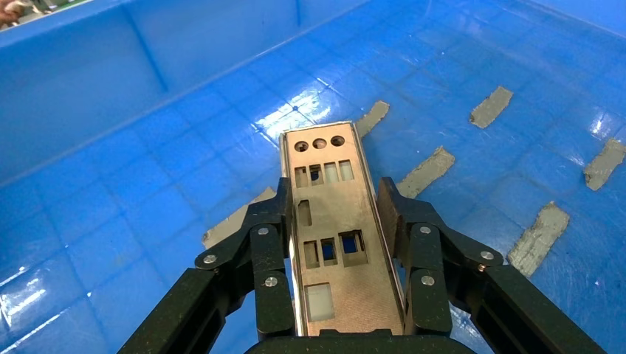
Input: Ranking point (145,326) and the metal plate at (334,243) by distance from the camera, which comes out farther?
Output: The metal plate at (334,243), I'd say.
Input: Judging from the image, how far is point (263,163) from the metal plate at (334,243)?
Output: It's about 6.6 cm.
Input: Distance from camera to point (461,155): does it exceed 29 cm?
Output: No
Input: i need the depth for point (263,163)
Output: It's 18.7 cm away.
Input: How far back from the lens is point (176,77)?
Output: 20.5 cm or so.
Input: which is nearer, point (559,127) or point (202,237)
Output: The closer one is point (202,237).
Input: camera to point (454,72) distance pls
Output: The depth is 23.3 cm.
